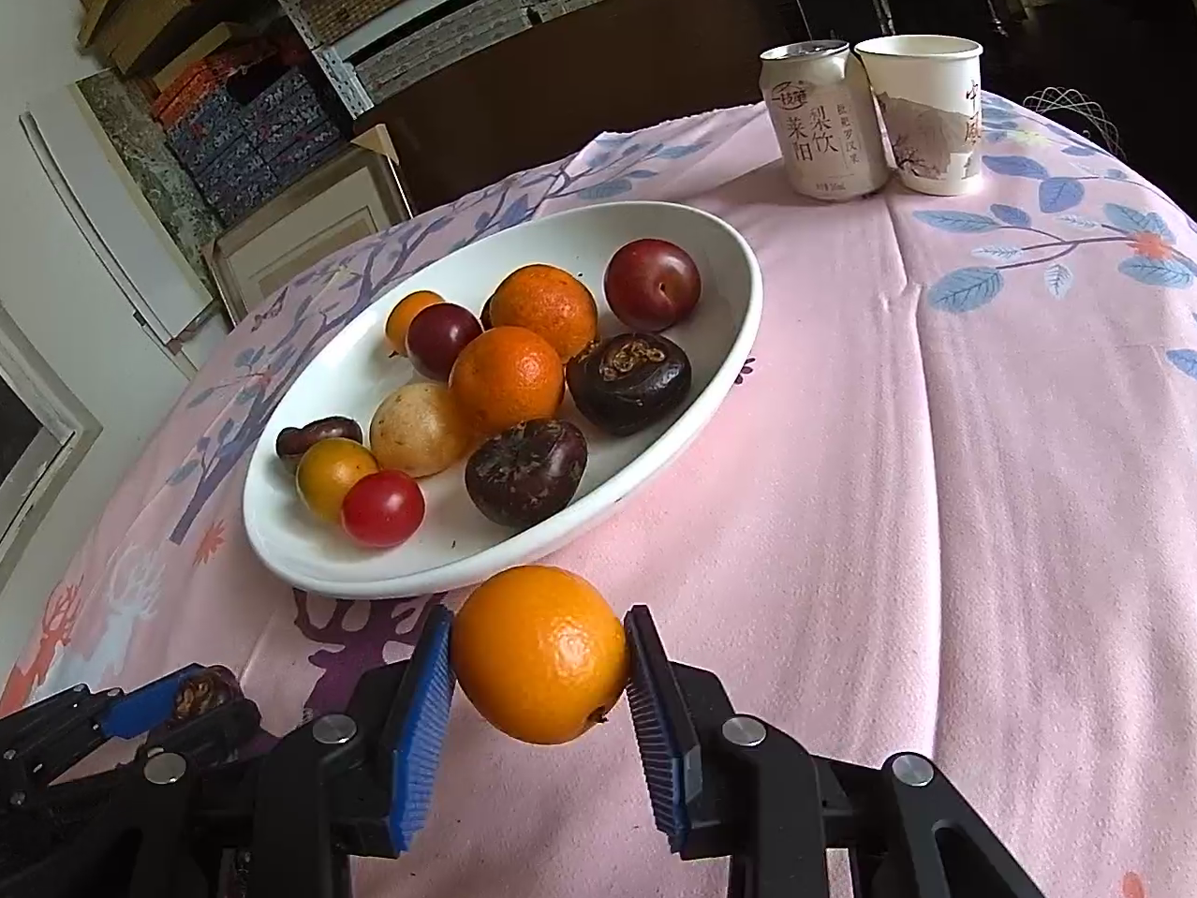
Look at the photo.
Q: Suppose the orange fruit seen at x=535, y=642 is moved to where the paper cup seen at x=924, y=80 now sits. Which way does it go in the image, left or right?
A: Right.
Q: Which way does the paper cup travel if it's shoved inward, toward the photo's middle, right or left?
A: Left.
Q: Would the orange fruit seen at x=535, y=642 lead if the orange fruit seen at x=535, y=642 and the paper cup got reeled in toward the camera together?
A: Yes.
Q: With pixel rows counted downward from the top edge, which has the smaller row number, the paper cup or the orange fruit seen at x=535, y=642?
A: The paper cup.
Q: Which direction, right or left, would a camera pan that heads away from the white plate seen at x=269, y=499?
A: Right.
